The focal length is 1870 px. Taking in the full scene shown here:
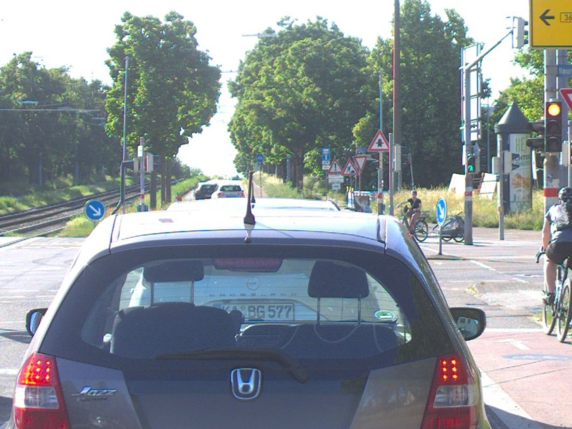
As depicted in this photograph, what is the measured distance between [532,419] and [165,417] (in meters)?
8.35

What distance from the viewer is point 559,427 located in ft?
43.1

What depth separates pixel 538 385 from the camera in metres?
16.0

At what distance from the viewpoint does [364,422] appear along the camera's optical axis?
5.71 meters

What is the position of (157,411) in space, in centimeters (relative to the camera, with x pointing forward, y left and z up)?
(574, 39, -60)

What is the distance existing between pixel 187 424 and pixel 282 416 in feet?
0.97

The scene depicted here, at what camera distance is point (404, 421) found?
18.9 ft

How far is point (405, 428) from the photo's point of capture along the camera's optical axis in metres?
5.76

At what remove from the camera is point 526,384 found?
1605cm

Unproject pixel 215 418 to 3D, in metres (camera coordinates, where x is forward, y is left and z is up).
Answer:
(5.84, 0.22, -0.63)

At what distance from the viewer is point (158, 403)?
5.76m

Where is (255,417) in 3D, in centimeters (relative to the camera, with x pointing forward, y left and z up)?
(575, 9, -62)

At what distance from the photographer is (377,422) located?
5750 millimetres

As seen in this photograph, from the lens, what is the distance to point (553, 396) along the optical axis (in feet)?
49.6
